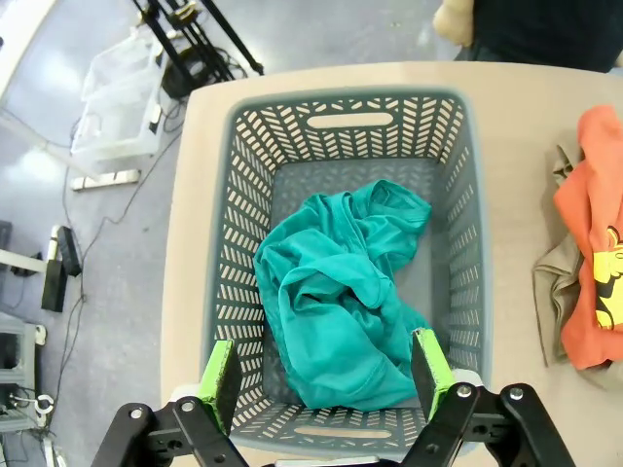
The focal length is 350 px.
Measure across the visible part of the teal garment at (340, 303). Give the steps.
True size: about 20.5 cm
Opposite edges: (340, 405), (342, 192)
Size in the image = sqrt((342 - 340)^2 + (405 - 192)^2) = 213 px
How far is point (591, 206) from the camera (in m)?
0.27
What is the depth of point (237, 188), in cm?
32.4
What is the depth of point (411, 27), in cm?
143.8
